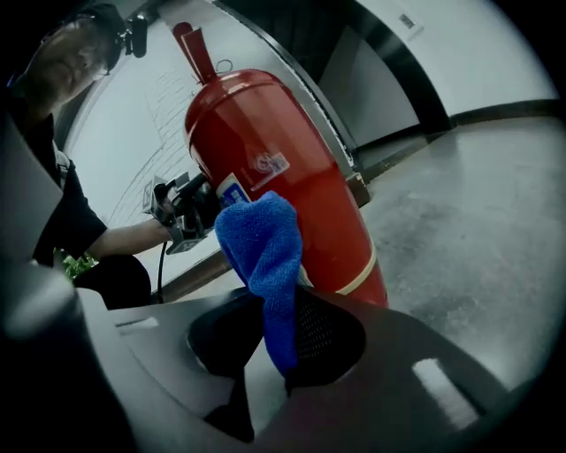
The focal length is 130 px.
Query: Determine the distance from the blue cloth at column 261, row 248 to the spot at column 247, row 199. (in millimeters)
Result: About 42 mm, straight-line.
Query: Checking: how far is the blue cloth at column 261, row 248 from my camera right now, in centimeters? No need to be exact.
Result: Maybe 9 cm.
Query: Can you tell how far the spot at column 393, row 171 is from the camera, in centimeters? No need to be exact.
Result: 72 cm, roughly.
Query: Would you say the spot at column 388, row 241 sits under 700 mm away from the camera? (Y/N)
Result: Y.
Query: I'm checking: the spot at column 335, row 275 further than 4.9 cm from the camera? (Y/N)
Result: Y.
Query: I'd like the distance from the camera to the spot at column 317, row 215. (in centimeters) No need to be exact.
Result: Looks like 11 cm.
